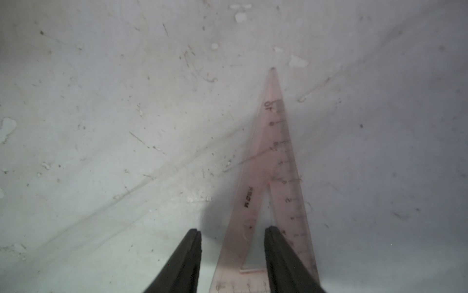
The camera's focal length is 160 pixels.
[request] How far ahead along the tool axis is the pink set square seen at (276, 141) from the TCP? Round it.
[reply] Approximately 0.02 metres
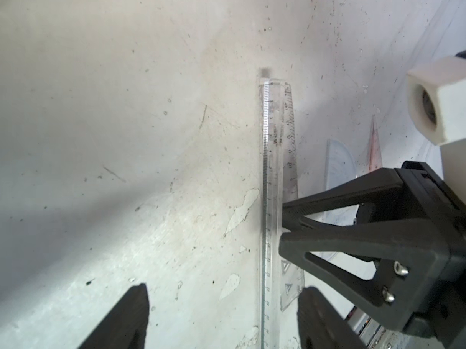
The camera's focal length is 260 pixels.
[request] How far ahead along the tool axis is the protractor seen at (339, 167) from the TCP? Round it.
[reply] Approximately 0.15 metres
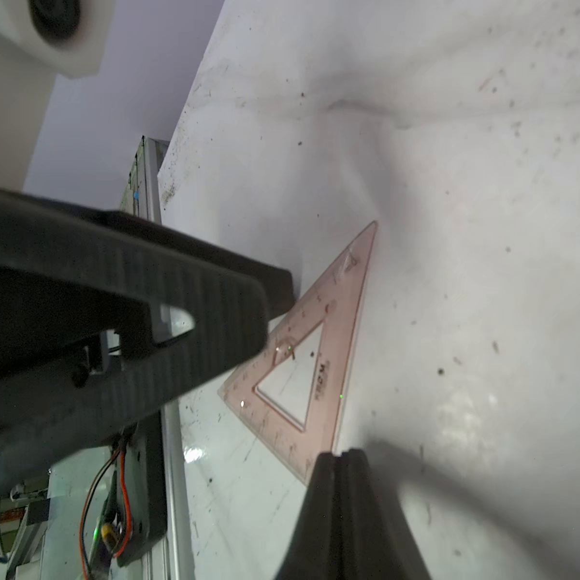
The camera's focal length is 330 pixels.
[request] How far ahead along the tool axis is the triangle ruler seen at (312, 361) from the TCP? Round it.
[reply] Approximately 0.03 metres
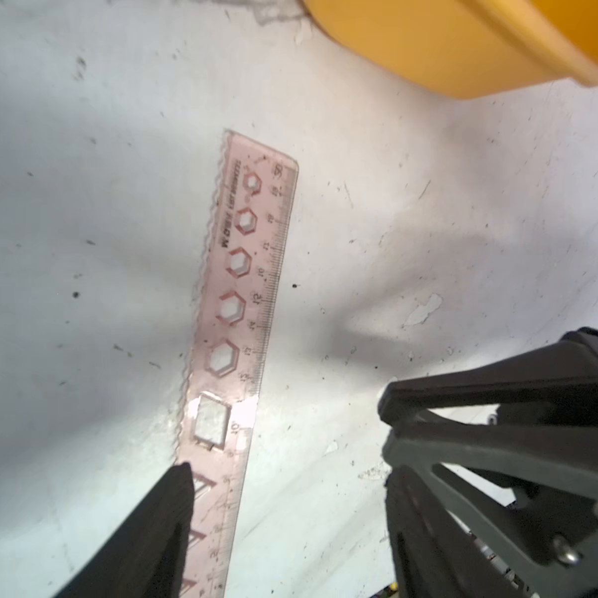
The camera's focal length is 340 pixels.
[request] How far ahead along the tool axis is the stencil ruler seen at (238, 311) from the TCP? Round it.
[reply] Approximately 0.05 metres
